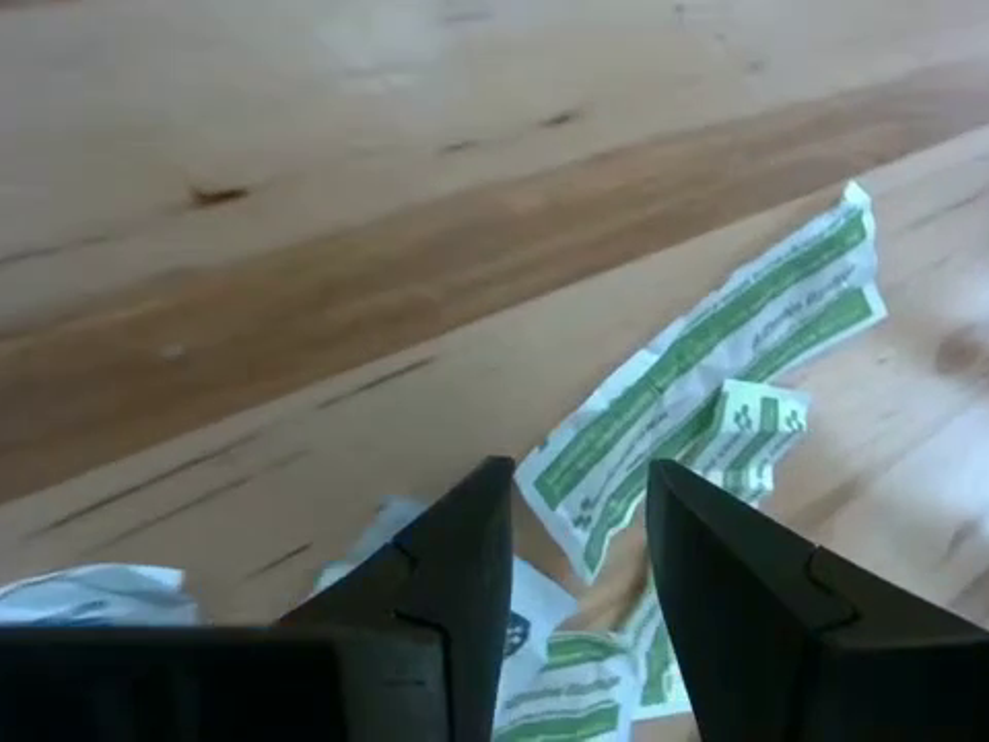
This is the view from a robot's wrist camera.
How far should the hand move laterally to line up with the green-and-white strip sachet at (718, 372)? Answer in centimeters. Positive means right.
2.7
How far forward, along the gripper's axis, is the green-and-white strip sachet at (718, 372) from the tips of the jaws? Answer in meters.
0.018
